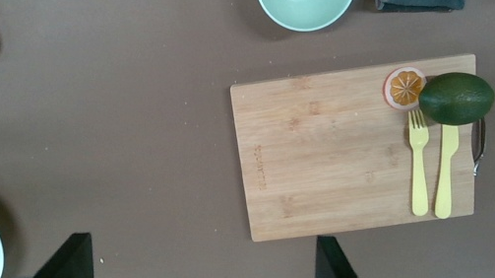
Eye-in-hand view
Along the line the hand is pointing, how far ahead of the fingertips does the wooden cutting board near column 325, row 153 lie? approx. 36.6 cm
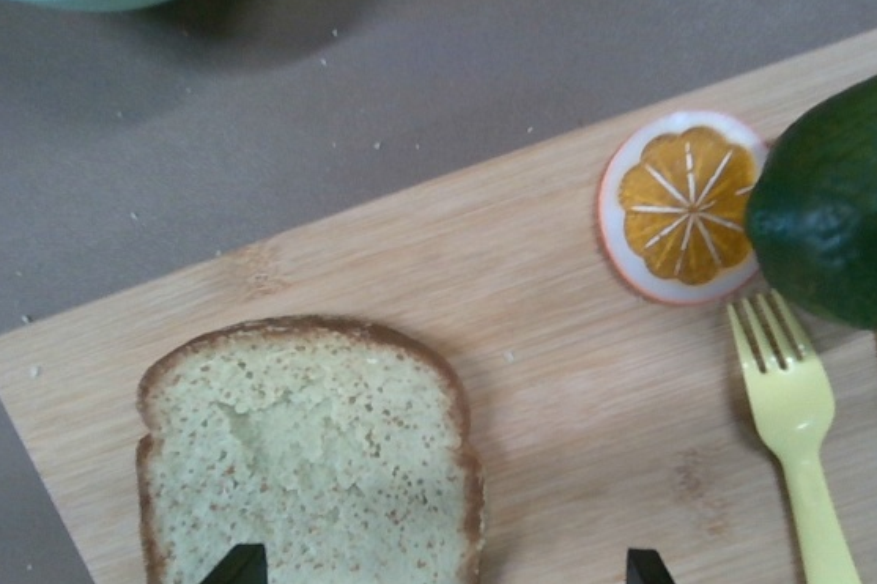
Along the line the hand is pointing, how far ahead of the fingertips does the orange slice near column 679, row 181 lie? approx. 3.3 cm
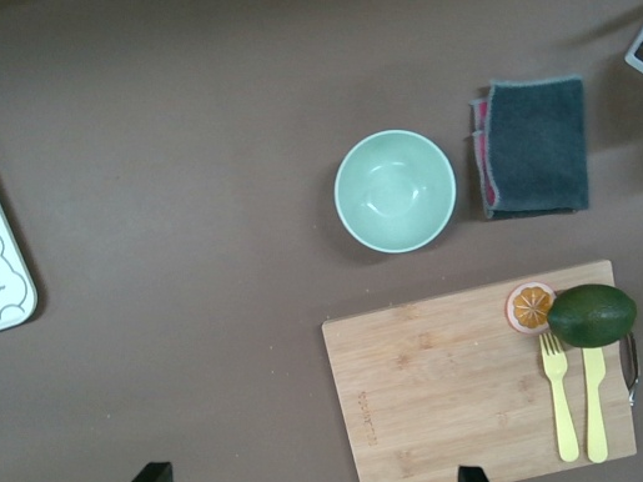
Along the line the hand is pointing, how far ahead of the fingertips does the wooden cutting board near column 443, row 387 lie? approx. 38.3 cm
